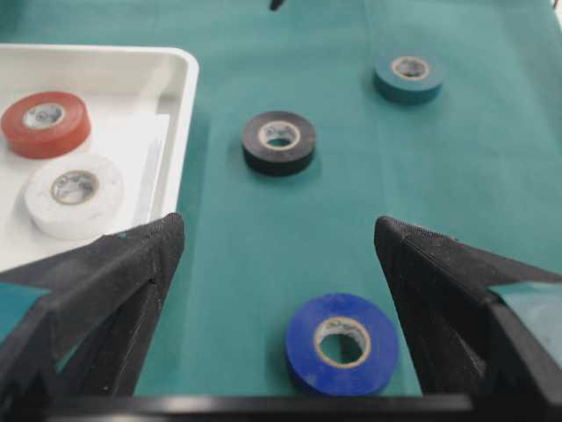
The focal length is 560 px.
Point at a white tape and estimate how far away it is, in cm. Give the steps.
Pixel: (75, 192)
Opposite edges: (25, 203), (123, 191)
Apparent span = √((123 − 25)² + (203 − 191)²) = 99 px
Actual span ≈ 7.5 cm
Distance from the camera = focal length × actual span ÷ apparent span = 560 × 7.5 ÷ 99 = 42.4 cm
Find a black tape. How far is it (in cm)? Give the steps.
Pixel: (277, 138)
Opposite edges: (242, 143), (314, 143)
Apparent span = 314 − 242 = 72 px
Actual span ≈ 6.3 cm
Distance from the camera = focal length × actual span ÷ apparent span = 560 × 6.3 ÷ 72 = 49.0 cm
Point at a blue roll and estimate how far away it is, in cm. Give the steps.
Pixel: (344, 314)
Opposite edges: (285, 344), (397, 344)
Apparent span = 397 − 285 = 112 px
Actual span ≈ 7.4 cm
Distance from the camera = focal length × actual span ÷ apparent span = 560 × 7.4 ÷ 112 = 37.0 cm
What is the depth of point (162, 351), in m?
0.38
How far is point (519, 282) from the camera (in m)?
0.10
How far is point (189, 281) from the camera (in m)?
0.42
